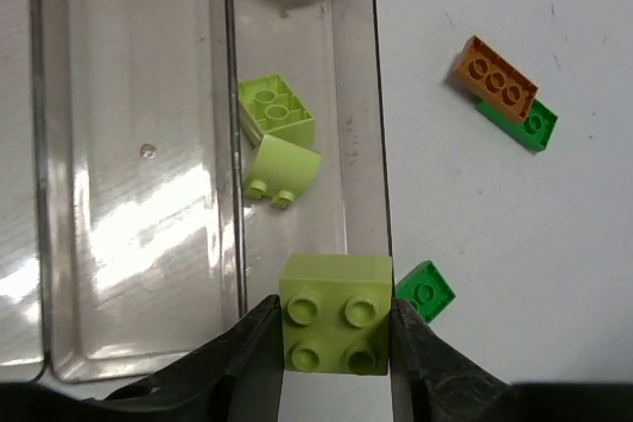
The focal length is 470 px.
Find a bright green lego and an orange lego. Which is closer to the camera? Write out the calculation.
Bright green lego: at (335, 296), depth ≈ 13.1 cm
Orange lego: at (483, 70), depth ≈ 33.3 cm
Depths: 13.1 < 33.3
Closer to the camera: bright green lego
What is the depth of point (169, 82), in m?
0.27
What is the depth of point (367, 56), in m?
0.26
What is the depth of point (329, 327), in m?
0.13
